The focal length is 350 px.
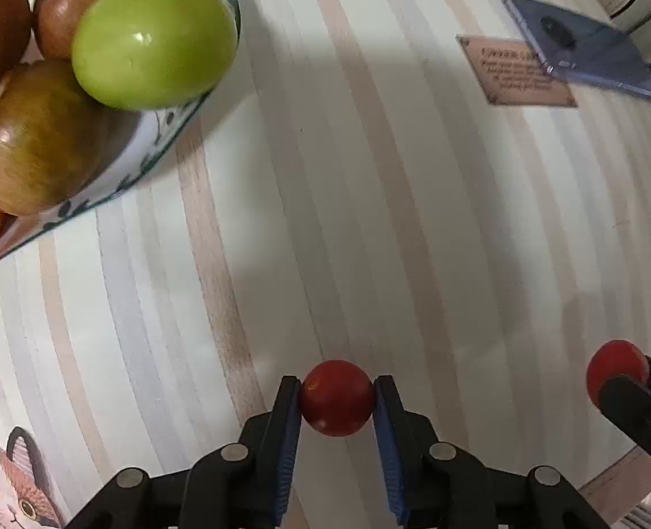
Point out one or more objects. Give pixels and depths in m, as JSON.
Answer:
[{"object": "green tomato", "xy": [155, 49], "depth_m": 0.080}, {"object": "small red cherry tomato", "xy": [336, 406], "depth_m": 0.106}, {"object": "patterned plate", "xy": [126, 174], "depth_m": 0.115}]

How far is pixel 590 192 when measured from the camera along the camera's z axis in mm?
153

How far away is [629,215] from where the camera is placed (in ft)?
0.51

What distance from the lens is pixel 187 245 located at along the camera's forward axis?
136mm

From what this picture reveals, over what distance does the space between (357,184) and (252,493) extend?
119 millimetres

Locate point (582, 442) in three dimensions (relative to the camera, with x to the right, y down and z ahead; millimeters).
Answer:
(147, 98, 140)

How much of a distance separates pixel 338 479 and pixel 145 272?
0.12 meters

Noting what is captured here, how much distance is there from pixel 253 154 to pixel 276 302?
0.206 feet

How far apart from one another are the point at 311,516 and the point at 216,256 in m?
0.12

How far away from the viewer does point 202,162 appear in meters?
0.14

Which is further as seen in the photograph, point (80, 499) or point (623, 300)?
point (623, 300)

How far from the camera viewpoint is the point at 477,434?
0.14 meters

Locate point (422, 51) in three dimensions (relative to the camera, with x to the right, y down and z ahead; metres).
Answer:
(0.049, -0.112, 0.153)

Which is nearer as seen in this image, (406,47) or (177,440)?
(177,440)

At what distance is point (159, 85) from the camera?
0.292ft

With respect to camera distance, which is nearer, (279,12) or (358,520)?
(358,520)

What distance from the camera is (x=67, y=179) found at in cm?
10.2

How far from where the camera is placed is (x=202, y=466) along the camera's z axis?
7.0 cm
